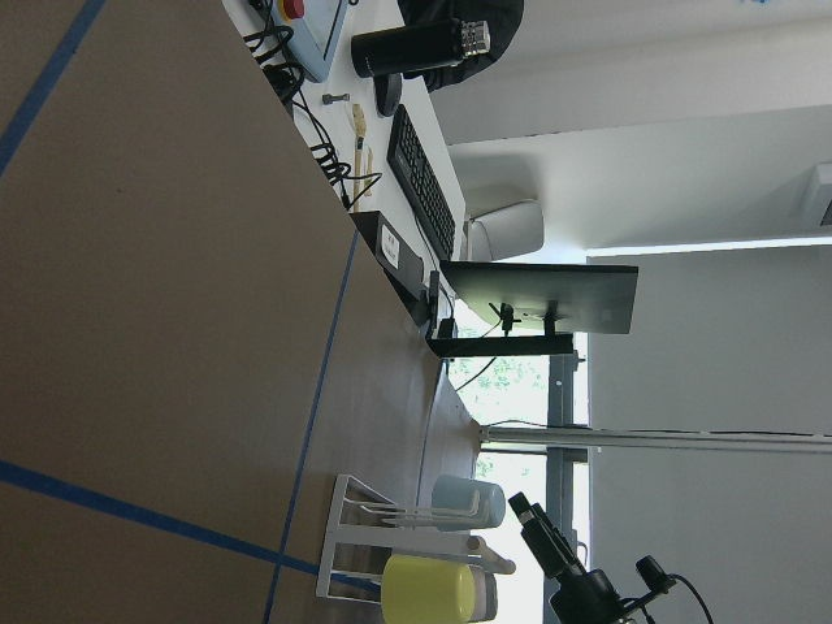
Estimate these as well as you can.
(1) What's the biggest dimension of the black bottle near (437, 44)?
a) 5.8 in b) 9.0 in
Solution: b) 9.0 in
